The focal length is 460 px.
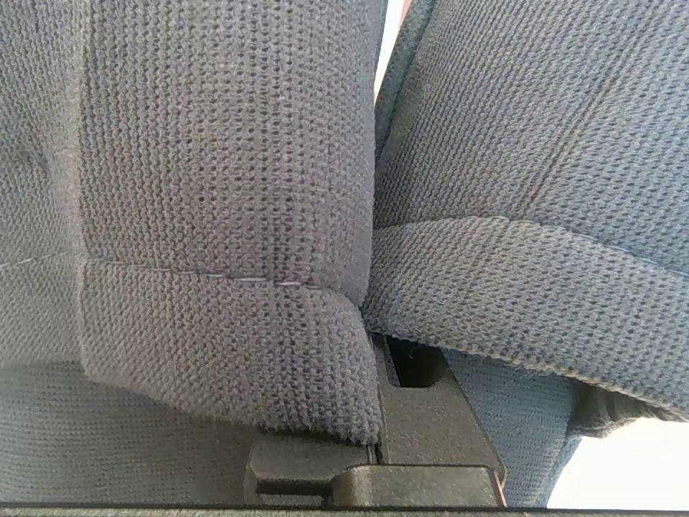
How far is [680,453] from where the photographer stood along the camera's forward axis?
0.881 m

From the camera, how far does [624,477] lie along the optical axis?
2.721ft

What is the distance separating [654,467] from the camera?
0.853 m

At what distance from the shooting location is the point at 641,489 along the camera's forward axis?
2.682 feet
